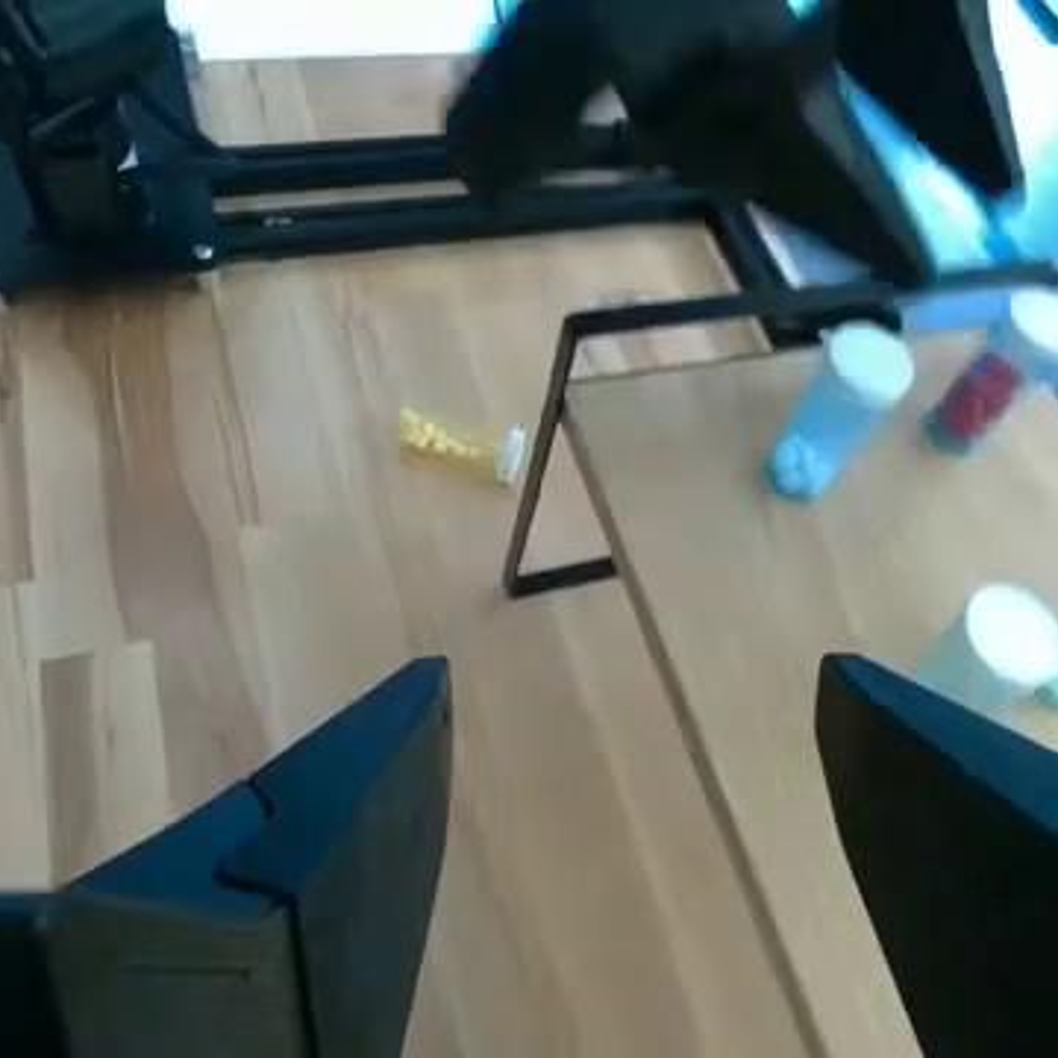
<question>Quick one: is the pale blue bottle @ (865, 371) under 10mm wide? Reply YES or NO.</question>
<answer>NO</answer>
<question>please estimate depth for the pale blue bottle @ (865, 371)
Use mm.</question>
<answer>277mm</answer>
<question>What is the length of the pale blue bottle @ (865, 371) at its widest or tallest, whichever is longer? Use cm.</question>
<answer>6.2cm</answer>
